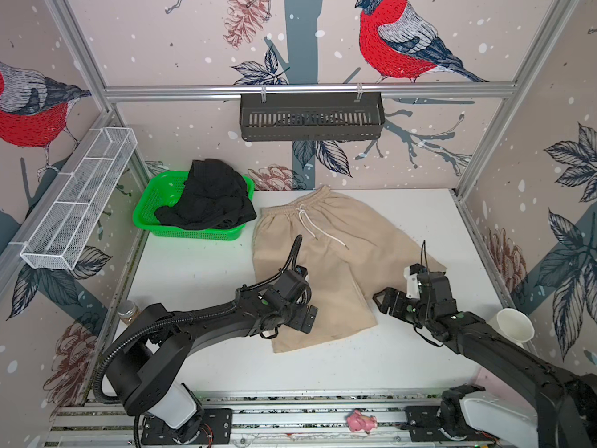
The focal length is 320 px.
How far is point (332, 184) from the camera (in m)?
1.236
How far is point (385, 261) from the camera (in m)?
1.010
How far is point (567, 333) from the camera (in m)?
0.788
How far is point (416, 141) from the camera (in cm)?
111.2
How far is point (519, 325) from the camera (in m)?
0.807
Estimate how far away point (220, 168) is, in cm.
110.3
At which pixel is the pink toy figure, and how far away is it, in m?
(356, 422), 0.724 m
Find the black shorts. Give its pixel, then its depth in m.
(214, 196), 1.142 m
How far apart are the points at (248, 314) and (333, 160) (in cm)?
73.7
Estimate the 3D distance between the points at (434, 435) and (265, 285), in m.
0.507
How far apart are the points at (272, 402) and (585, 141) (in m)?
0.940
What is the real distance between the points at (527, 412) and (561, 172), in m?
0.572
